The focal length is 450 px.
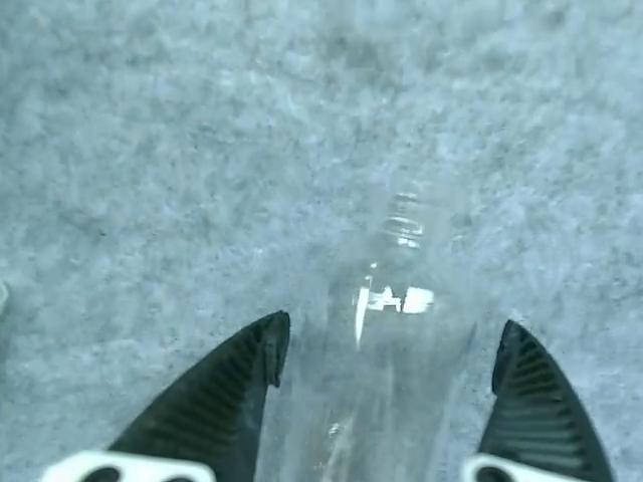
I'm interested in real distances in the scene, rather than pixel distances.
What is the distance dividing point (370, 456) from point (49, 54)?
142mm

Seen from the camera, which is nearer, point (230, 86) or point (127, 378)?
point (230, 86)

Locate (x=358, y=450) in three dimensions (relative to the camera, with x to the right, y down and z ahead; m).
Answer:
(0.008, 0.065, 0.141)

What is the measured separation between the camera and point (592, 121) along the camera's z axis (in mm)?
119

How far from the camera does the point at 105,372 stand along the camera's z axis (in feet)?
0.433

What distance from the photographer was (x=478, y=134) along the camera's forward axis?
0.118 meters

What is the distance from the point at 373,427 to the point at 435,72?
0.346 ft

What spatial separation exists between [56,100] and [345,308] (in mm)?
91

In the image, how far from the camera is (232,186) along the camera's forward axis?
11.8cm

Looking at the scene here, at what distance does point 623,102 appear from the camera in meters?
0.118

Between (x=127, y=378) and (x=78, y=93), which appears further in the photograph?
(x=127, y=378)

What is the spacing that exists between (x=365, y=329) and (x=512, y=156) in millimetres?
63

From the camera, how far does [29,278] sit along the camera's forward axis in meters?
0.122

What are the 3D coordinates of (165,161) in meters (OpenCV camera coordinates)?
(-0.043, -0.020, 0.115)

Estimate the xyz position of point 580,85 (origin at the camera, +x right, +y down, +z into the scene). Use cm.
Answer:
(6.3, -4.0, 11.6)

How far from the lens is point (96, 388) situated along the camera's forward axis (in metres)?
0.134

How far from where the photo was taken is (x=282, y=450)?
5.55 inches

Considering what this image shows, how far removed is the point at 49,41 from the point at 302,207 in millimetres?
71

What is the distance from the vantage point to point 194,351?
0.433 feet

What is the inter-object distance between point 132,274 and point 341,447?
8.1 cm
